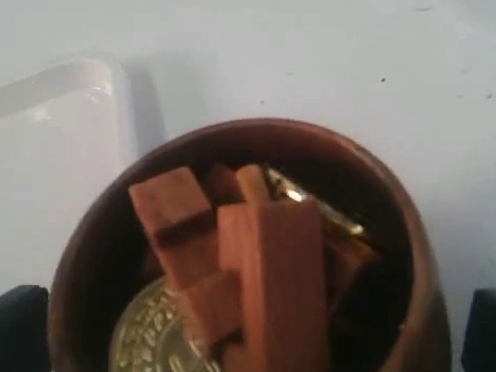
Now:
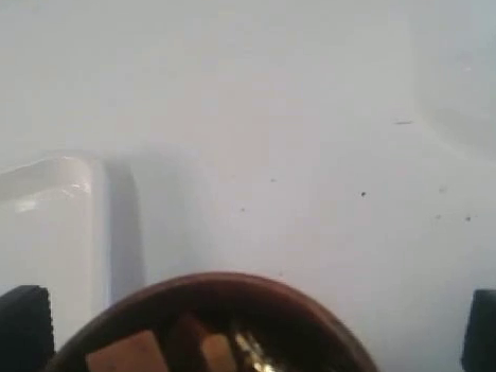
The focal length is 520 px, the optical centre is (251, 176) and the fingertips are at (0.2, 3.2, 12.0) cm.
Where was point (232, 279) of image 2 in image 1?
[261, 124]
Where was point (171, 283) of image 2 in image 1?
[201, 131]
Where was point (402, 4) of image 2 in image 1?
out of view
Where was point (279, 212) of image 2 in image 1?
[299, 103]
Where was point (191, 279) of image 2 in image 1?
[221, 126]
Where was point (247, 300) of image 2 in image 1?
[276, 143]
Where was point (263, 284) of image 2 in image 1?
[292, 126]
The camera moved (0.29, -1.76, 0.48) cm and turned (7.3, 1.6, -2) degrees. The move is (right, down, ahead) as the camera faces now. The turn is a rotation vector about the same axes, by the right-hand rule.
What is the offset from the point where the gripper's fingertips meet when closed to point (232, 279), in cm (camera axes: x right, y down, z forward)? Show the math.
Same point in image 1: (261, 124)
Lens distortion: small
With the camera's turn undone = (261, 124) rotated by (-7.3, -1.6, 2) degrees = (247, 191)
Disparity in y = 191 − 279 = -88 px
Pixels from centre = 191 − 176 = 15 px
Depth = (focal length × move down − pixels from centre × move ahead) ÷ disparity = (520 × (-1.76) − 15 × 0.48) ÷ (-88) = (-915.2 − 7.2) ÷ (-88) = -922.4 ÷ (-88) = 10.5 cm
Right of the camera = (x − centre x) × depth ÷ focal length = (232 − 251) × 10.5 ÷ 520 = -0.4 cm
Down from the camera = (y − centre y) × depth ÷ focal length = (279 − 176) × 10.5 ÷ 520 = 2.1 cm
From the fingertips = (right, down, depth) − fingertips = (-0.4, 2.1, 10.5) − (0.2, 3.2, 12.0) = (-0.6, -1.1, -1.5) cm
Would closing now pinch that exact spot? maybe
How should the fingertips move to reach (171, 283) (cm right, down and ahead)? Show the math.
Same point in image 1: (201, 131)
Lens distortion: small
With the camera's turn undone = (201, 131) rotated by (-7.3, -1.6, 2) degrees = (187, 195)
Disparity in y = 195 − 283 = -88 px
Pixels from centre = 195 − 176 = 19 px
Depth = (focal length × move down − pixels from centre × move ahead) ÷ disparity = (520 × (-1.76) − 19 × 0.48) ÷ (-88) = (-915.2 − 9.12) ÷ (-88) = -924.32 ÷ (-88) = 10.5 cm
Right of the camera = (x − centre x) × depth ÷ focal length = (171 − 251) × 10.5 ÷ 520 = -1.6 cm
Down from the camera = (y − centre y) × depth ÷ focal length = (283 − 176) × 10.5 ÷ 520 = 2.2 cm
From the fingertips = (right, down, depth) − fingertips = (-1.6, 2.2, 10.5) − (0.2, 3.2, 12.0) = (-1.8, -1.0, -1.5) cm
Would closing now pinch that exact spot? maybe
